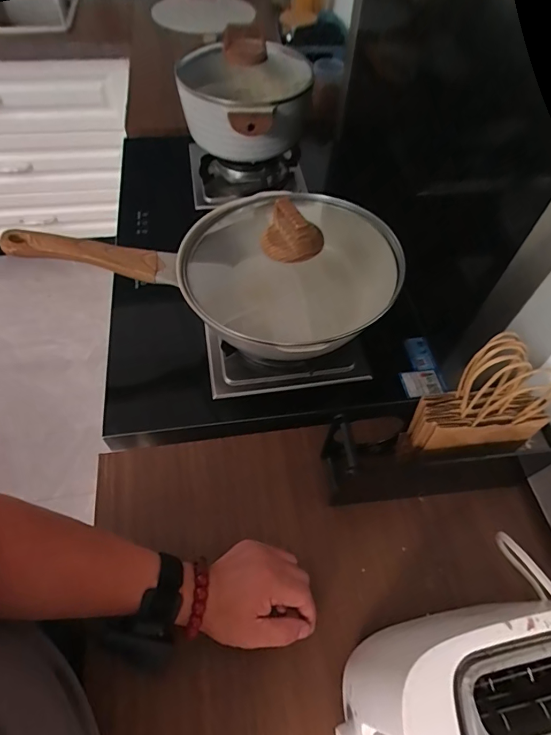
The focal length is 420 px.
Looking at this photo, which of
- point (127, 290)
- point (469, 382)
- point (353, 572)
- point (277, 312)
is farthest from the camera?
point (127, 290)

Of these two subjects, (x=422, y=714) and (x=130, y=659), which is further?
(x=130, y=659)

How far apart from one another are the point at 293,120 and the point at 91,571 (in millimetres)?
741

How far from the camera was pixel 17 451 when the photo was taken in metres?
1.38

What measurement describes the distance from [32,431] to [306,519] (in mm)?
1207

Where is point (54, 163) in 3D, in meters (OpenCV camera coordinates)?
(-0.739, -0.682, 1.410)

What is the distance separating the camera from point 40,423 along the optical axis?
1389mm

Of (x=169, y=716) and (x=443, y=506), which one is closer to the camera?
(x=169, y=716)

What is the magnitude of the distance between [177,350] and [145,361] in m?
0.06

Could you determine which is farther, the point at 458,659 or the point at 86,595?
the point at 86,595

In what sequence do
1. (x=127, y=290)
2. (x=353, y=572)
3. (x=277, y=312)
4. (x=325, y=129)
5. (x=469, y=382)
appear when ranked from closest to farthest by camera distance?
1. (x=469, y=382)
2. (x=353, y=572)
3. (x=277, y=312)
4. (x=127, y=290)
5. (x=325, y=129)

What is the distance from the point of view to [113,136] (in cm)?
133.4

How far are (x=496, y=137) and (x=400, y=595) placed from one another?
32.53 inches

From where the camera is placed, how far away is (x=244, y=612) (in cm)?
39.4

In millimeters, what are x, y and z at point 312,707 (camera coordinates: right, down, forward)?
(36, 330, 410)

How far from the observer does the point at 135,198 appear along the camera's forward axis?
3.519ft

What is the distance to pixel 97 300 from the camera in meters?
1.59

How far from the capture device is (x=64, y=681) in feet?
1.19

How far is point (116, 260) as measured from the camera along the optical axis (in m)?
0.52

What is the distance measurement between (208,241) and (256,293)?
5.83 inches

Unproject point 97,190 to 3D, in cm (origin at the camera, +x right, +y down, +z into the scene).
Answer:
(-63.4, -63.0, 150.4)

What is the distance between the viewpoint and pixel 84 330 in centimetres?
170.3

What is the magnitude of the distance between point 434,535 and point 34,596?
16.28 inches
